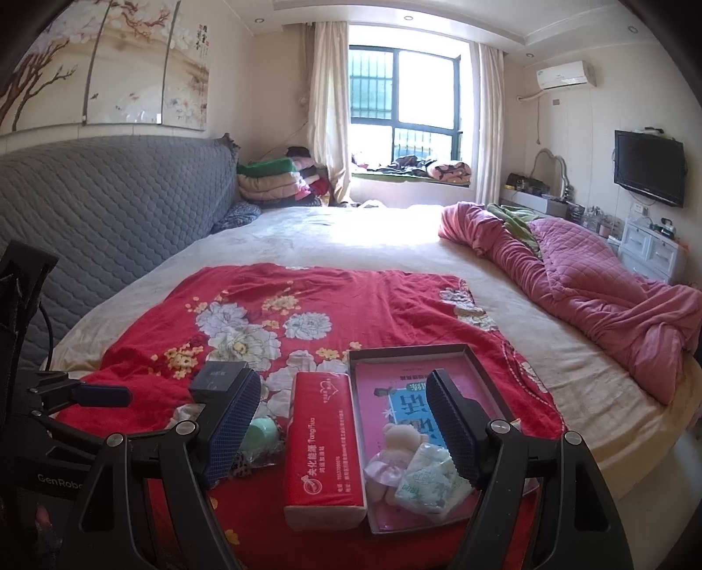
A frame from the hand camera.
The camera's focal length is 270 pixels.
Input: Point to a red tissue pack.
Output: (323, 443)
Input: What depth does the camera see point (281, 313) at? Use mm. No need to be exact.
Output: about 623 mm
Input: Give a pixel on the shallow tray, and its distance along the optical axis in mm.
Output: (439, 350), 469 mm
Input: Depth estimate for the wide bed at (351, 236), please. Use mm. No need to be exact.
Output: about 1195 mm
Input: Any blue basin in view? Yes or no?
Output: no
